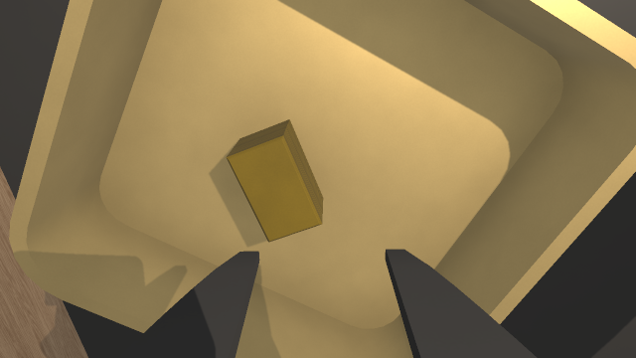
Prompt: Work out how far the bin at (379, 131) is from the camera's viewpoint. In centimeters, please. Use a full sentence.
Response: From where the picture was taken, the bin at (379, 131) is about 23.8 centimeters away.

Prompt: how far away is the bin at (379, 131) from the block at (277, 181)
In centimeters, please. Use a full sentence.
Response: As the crow flies, the block at (277, 181) to the bin at (379, 131) is 6.9 centimeters.

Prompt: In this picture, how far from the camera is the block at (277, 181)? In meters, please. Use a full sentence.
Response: Relative to the camera, the block at (277, 181) sits at a depth of 0.210 meters.

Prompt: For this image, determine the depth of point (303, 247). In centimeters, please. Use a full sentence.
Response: Point (303, 247) appears at a camera distance of 26.8 centimeters.

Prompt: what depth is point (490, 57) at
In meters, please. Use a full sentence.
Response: Point (490, 57) appears at a camera distance of 0.221 meters.

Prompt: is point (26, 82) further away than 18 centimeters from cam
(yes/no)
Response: yes

